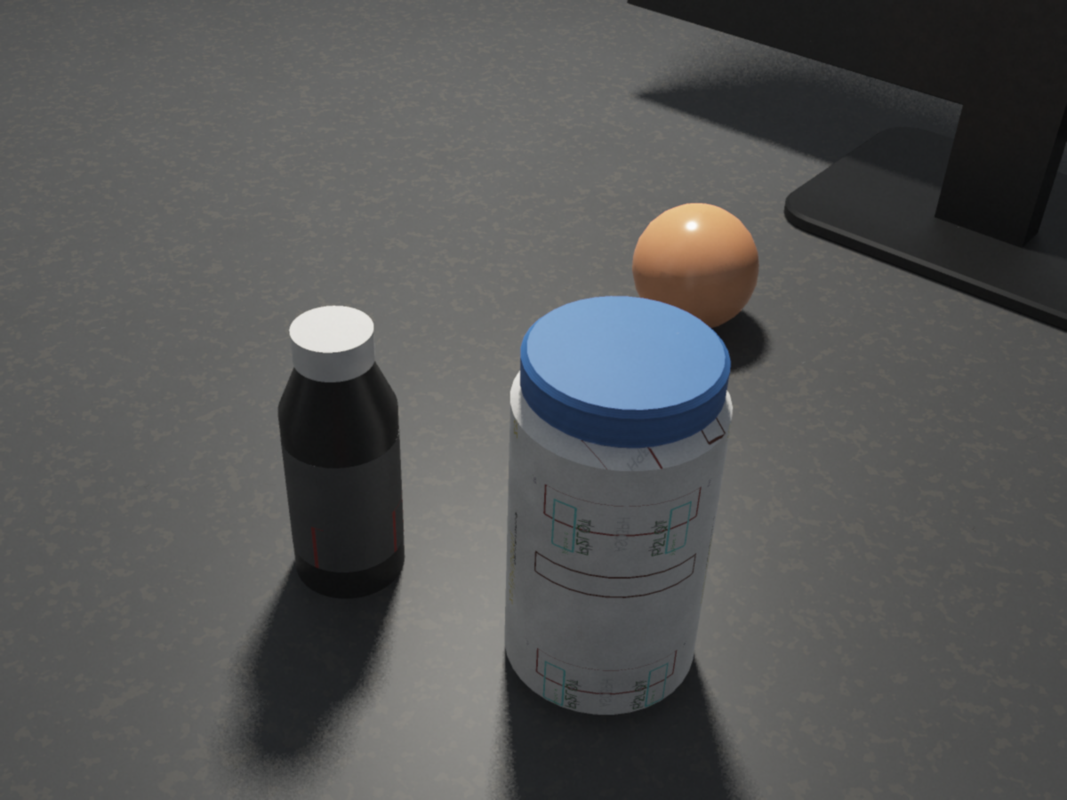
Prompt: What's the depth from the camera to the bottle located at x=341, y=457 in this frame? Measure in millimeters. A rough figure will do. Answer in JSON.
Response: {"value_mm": 453}

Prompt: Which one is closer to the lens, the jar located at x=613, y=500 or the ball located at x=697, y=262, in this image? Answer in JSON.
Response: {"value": "jar"}

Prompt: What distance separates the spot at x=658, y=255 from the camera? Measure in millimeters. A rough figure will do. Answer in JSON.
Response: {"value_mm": 624}

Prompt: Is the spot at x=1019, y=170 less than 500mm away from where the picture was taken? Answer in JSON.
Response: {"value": false}

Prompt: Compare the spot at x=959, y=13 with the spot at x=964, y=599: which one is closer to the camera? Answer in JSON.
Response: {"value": "spot at x=964, y=599"}

